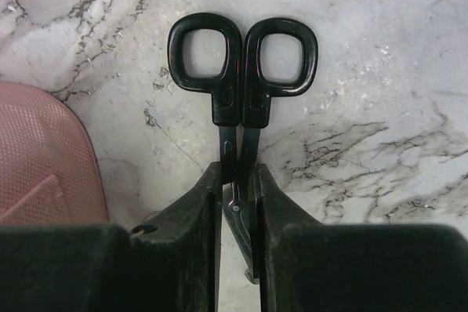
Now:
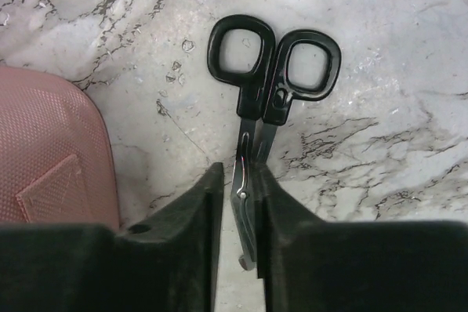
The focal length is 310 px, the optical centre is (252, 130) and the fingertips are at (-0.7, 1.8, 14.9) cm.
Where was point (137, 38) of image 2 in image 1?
[119, 43]
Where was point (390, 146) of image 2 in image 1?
[400, 153]
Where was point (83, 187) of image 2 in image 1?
[65, 210]
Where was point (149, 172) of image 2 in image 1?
[140, 186]
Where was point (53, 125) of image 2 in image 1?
[27, 144]
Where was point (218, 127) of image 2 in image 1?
[212, 137]
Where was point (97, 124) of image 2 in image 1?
[80, 138]
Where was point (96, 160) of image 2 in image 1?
[79, 178]
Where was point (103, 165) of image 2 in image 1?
[89, 182]
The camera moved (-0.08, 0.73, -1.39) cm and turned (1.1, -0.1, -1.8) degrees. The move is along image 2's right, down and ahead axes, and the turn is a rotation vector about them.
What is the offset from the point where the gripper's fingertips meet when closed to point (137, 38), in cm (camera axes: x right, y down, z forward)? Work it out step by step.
In image 1: (119, 43)
Lens distortion: small
With the camera's turn undone = (119, 43) rotated by (-1.1, 0.1, 1.8) degrees = (123, 45)
Parallax in x = 123 - 137 = -14 px
Pixels from centre = 123 - 252 = -129 px
Depth = (focal length * move right - pixels from centre * move ahead) / parallax = (310 * (-0.08) - (-129) * (-1.39)) / (-14) = (-24.8 - 179.31) / (-14) = -204.11 / (-14) = 14.6 cm
Right of the camera = (x - centre x) * depth / focal length = (137 - 252) * 14.6 / 310 = -5.4 cm
Down from the camera = (y - centre y) * depth / focal length = (38 - 130) * 14.6 / 310 = -4.3 cm
From the fingertips = (right, down, depth) - fingertips = (-5.4, -4.3, 14.6) - (-0.7, 1.8, 14.9) = (-4.7, -6.1, -0.3) cm
Between the fingers? no
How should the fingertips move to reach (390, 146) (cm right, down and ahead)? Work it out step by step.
In image 1: (400, 153)
Lens distortion: small
With the camera's turn undone = (400, 153) rotated by (-1.1, 0.1, 1.8) degrees = (400, 164)
Parallax in y = 164 - 146 = 18 px
Pixels from centre = 164 - 130 = 34 px
Depth = (focal length * move down - pixels from centre * move ahead) / parallax = (310 * 0.73 - 34 * (-1.39)) / 18 = (226.3 - (-47.26)) / 18 = 273.56 / 18 = 15.2 cm
Right of the camera = (x - centre x) * depth / focal length = (390 - 252) * 15.2 / 310 = 6.8 cm
Down from the camera = (y - centre y) * depth / focal length = (146 - 130) * 15.2 / 310 = 0.8 cm
From the fingertips = (right, down, depth) - fingertips = (6.8, 0.8, 15.2) - (-0.7, 1.8, 14.9) = (7.5, -1.0, 0.3) cm
Between the fingers? no
